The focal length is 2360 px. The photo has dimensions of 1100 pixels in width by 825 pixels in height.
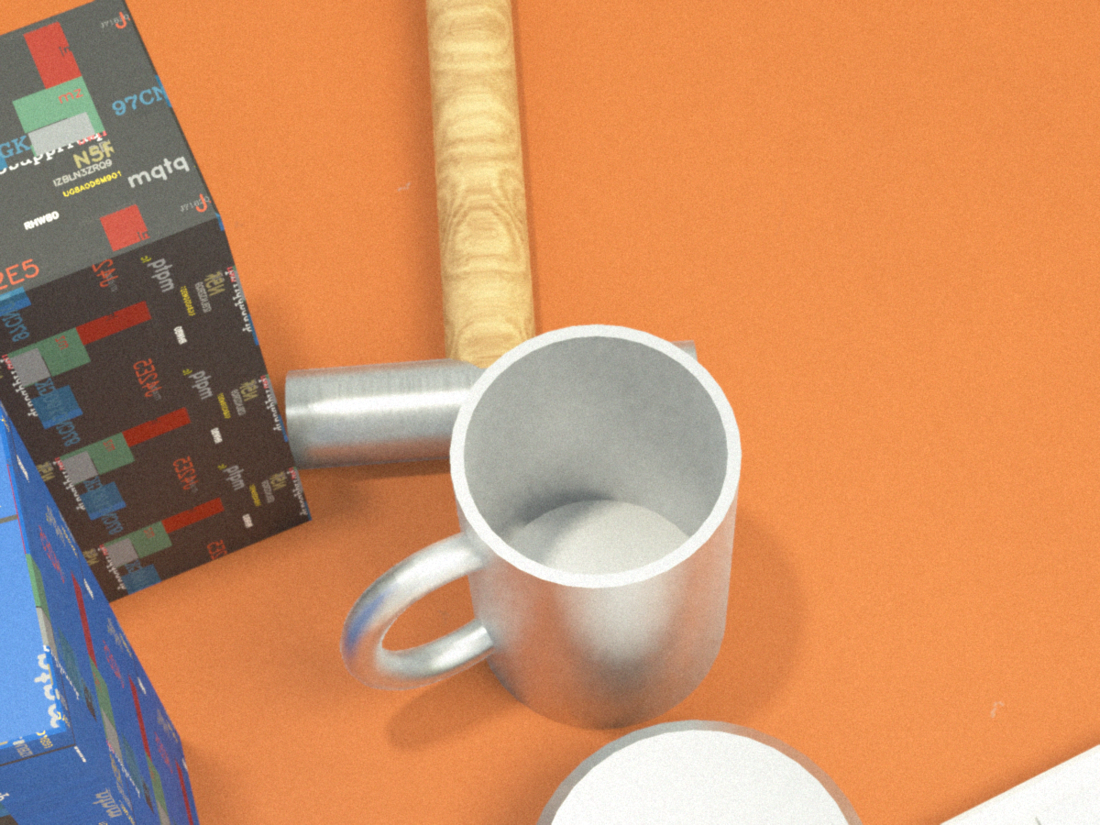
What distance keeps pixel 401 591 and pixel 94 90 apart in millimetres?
132

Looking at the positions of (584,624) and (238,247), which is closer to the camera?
(584,624)

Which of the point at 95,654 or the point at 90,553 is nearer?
the point at 95,654

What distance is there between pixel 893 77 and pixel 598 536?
0.567 feet

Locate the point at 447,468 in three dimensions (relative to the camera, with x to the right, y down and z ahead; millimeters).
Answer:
(-28, 15, 647)

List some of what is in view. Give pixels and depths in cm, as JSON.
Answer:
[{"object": "hammer", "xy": [470, 262], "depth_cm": 64.7}]

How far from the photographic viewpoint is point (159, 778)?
537 mm

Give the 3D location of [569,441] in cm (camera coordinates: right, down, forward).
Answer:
(0.5, 0.7, 60.3)

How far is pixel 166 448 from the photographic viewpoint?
573mm

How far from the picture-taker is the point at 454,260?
0.651m

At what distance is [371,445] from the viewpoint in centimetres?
63.0

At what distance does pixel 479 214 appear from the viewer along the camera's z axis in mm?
653

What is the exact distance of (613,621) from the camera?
0.544m

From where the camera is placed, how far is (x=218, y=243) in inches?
19.94

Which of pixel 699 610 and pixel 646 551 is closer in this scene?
pixel 699 610

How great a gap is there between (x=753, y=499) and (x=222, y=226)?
0.646 feet

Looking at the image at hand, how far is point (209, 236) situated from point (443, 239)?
0.161 metres

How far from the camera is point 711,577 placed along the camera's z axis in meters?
0.557
